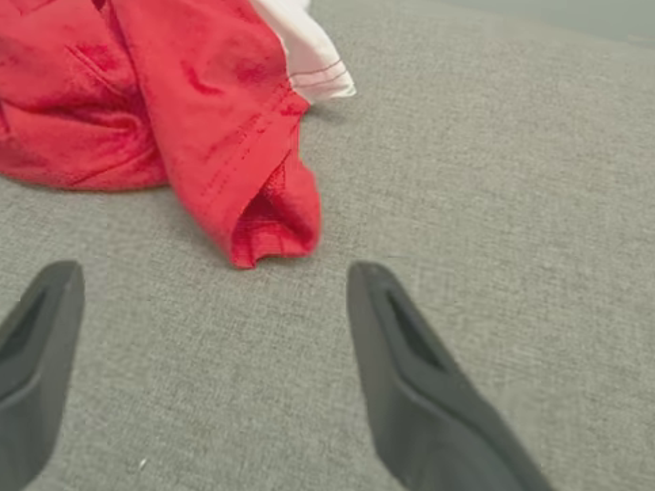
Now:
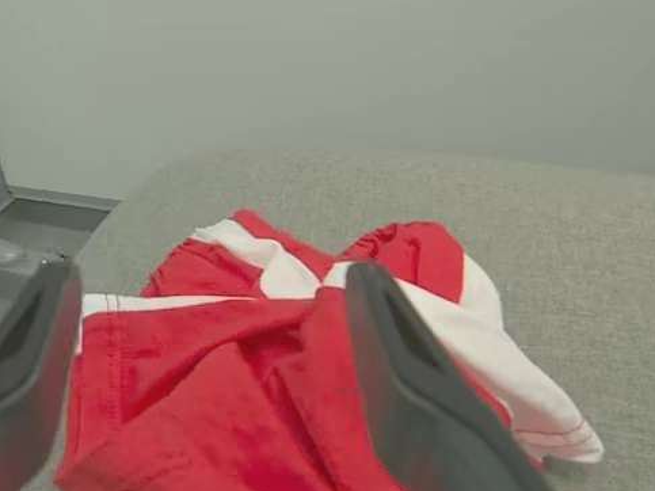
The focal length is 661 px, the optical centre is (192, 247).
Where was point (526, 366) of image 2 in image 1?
[302, 12]
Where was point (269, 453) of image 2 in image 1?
[86, 36]
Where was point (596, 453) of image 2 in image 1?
[347, 90]
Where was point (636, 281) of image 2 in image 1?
[438, 43]
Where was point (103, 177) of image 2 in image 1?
hidden
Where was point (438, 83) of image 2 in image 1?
out of view
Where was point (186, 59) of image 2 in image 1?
out of view
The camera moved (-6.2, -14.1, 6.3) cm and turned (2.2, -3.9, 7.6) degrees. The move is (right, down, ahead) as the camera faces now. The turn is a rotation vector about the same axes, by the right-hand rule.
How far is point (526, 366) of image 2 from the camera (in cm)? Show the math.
Match in image 1: (302, 12)
Lens distortion: small
With the camera's turn undone = (302, 12) rotated by (-2.2, 3.9, -7.6) degrees = (316, 22)
Shift in y = 22 - 366 = -344 px
Pixels from centre = 22 - 247 = -225 px
Depth = (focal length * move down - pixels from centre * move ahead) / shift = (661 * (-14.1) - (-225) * 6.3) / (-344) = (-9320.1 - (-1417.5)) / (-344) = -7902.6 / (-344) = 23.0 cm
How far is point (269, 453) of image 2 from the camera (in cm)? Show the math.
Match in image 1: (86, 36)
Lens distortion: small
With the camera's turn undone = (86, 36) rotated by (-2.2, 3.9, -7.6) degrees = (108, 78)
Shift in y = 78 - 453 = -375 px
Pixels from centre = 78 - 247 = -169 px
Depth = (focal length * move down - pixels from centre * move ahead) / shift = (661 * (-14.1) - (-169) * 6.3) / (-375) = (-9320.1 - (-1064.7)) / (-375) = -8255.4 / (-375) = 22.0 cm
